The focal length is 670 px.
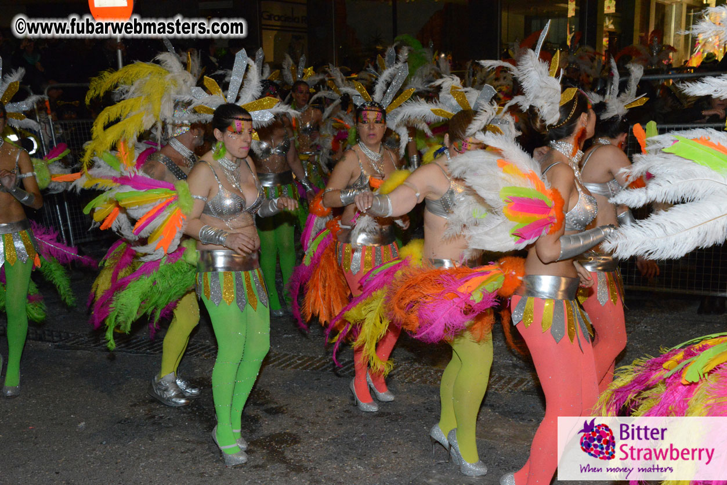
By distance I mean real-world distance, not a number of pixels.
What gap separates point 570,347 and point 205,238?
6.18 ft

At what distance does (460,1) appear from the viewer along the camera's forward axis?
45.4 feet

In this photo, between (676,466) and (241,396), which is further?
(241,396)

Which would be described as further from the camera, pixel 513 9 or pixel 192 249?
pixel 513 9

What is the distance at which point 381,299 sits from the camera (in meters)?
3.57

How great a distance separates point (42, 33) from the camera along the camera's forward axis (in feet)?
34.6

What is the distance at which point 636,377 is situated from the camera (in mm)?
2229

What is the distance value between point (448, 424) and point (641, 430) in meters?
1.46

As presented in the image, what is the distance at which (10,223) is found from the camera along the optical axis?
456cm

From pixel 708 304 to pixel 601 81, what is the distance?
238cm

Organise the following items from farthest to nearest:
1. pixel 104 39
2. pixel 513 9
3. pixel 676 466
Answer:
pixel 513 9 → pixel 104 39 → pixel 676 466

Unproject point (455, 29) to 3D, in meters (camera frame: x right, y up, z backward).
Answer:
(1.92, 4.44, -13.96)

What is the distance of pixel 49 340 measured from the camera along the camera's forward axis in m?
5.94

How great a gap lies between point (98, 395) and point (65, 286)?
119cm

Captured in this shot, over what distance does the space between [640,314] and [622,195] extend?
4.68 m

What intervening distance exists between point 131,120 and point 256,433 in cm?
213

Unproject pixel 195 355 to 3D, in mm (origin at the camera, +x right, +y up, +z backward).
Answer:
(-1376, -926, -5500)

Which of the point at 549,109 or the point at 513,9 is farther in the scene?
the point at 513,9

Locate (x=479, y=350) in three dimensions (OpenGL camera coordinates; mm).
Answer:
(574, -535, -3314)

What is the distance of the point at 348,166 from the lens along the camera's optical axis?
4371 mm

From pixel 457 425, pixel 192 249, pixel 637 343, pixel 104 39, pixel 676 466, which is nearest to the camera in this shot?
pixel 676 466

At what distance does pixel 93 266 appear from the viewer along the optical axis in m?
5.94

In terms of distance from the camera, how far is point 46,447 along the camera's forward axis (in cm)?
393
